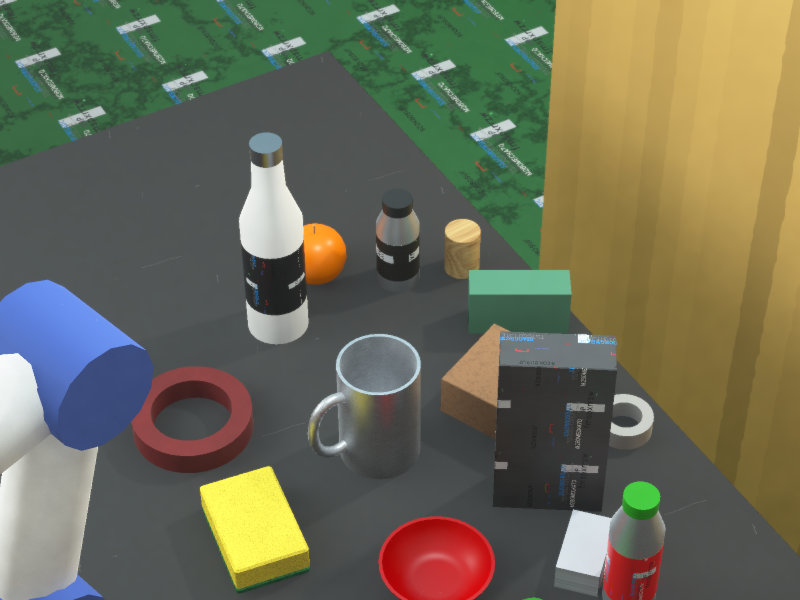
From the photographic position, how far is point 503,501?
168.6 centimetres

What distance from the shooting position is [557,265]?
2.62 metres

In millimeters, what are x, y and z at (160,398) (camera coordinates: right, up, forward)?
(-226, -93, 1767)

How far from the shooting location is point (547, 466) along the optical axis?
1.65 meters

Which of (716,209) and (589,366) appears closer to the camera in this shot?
(589,366)

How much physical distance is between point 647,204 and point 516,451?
0.77m

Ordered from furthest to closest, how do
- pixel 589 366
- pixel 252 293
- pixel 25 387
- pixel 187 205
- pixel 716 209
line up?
pixel 716 209 → pixel 187 205 → pixel 252 293 → pixel 589 366 → pixel 25 387

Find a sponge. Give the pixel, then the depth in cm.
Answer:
(254, 529), 163.5 cm

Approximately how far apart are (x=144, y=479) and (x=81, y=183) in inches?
16.93

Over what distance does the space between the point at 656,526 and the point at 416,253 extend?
45.0 centimetres

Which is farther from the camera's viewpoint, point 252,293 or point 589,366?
point 252,293

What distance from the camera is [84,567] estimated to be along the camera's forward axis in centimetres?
164.6

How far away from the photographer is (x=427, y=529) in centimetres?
164.9

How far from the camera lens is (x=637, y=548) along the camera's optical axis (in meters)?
1.54

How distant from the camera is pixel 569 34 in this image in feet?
7.71

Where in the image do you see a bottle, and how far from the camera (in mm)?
(634, 546), 1539 mm

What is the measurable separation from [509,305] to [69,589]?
0.62 m

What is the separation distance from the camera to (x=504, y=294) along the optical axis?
181.3cm

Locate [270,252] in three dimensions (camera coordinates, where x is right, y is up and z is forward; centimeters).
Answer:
(-12.1, 4.5, 175.6)
